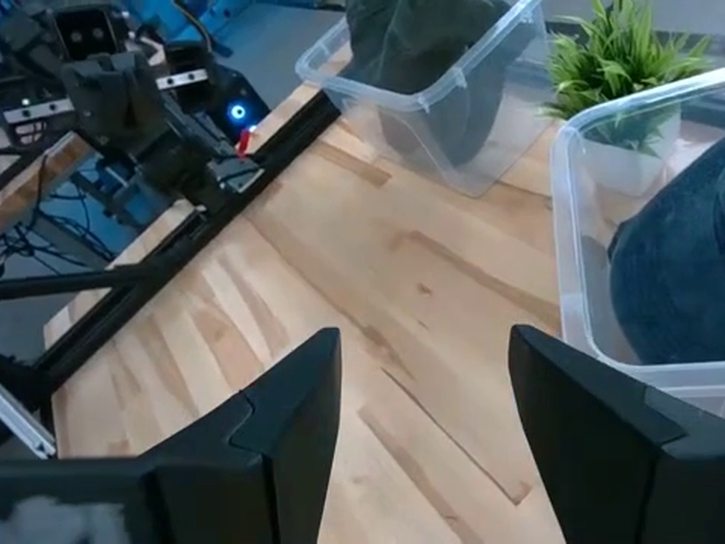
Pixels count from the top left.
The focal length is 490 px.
Q1. Is it the case that pixel (405, 290) is closer to the camera than pixel (695, 195)?
A1. No

Q2. Is it the case that pixel (529, 395) is closer to the camera than pixel (635, 454)?
A2. No

Q3. Is it the case that pixel (274, 324) is closer to the camera than pixel (629, 425)?
A3. No

Q4. What's the distance to pixel (552, 124) from the camera position? Roughly is fine. Don't use digits.
A4. Fifty-three centimetres

